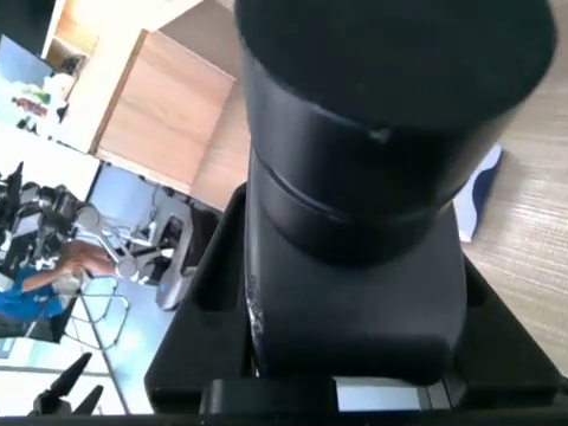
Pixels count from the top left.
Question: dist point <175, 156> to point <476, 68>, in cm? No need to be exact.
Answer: ~98 cm.

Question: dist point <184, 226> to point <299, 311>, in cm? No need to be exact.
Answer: ~215 cm.

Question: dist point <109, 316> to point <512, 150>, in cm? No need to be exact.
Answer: ~315 cm.

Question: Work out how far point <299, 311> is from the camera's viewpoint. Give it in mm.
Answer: ~68 mm.

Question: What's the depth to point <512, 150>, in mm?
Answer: ~415 mm.

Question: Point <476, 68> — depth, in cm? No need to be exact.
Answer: ~4 cm.

